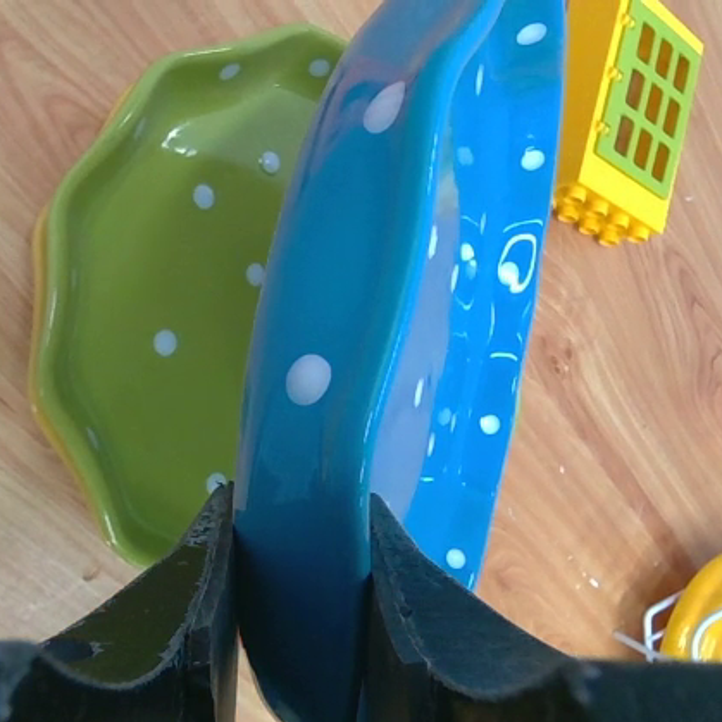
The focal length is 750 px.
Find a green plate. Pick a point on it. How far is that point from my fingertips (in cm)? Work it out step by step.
Where the fingertips would meet: pixel (300, 508), depth ~ 14.9 cm
Green plate: pixel (155, 231), depth ~ 21.6 cm
Forward = object depth - fingertip depth = 21.6 - 14.9 = 6.7 cm
Right of the fingertips ~ -4.3 cm
Down from the fingertips ~ -7.2 cm
Total distance = sqrt(forward**2 + right**2 + down**2) = sqrt(6.7**2 + (-4.3)**2 + (-7.2)**2) = 10.7 cm
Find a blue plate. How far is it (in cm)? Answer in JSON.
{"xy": [398, 300], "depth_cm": 10.9}
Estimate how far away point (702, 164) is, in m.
0.415
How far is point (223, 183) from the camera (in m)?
0.223
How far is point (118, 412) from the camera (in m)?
0.218
